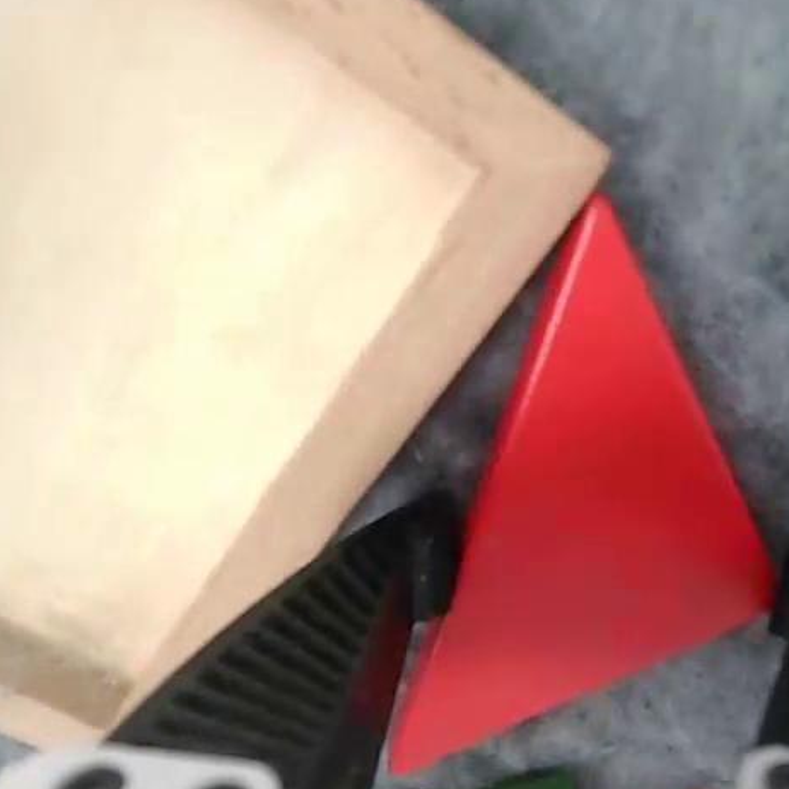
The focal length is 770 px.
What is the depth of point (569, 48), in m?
0.090
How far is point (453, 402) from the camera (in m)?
0.108
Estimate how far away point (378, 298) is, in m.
0.102
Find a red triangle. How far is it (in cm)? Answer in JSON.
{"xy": [613, 555], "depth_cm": 11.0}
